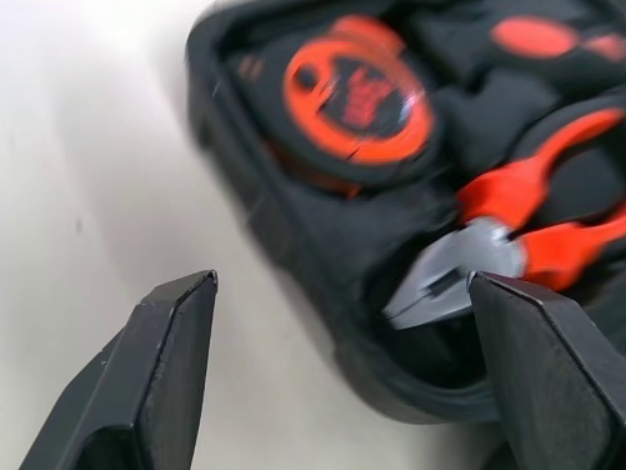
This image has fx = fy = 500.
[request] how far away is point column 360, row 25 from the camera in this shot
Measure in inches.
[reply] It's roughly 7 in from the lens.
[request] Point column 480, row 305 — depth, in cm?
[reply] Maybe 10 cm.
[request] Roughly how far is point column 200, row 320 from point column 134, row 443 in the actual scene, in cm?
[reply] The distance is about 4 cm.
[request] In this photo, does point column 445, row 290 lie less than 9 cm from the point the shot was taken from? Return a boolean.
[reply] False
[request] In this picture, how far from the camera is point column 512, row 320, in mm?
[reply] Approximately 84 mm.
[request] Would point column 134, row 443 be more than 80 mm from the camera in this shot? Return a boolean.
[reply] False
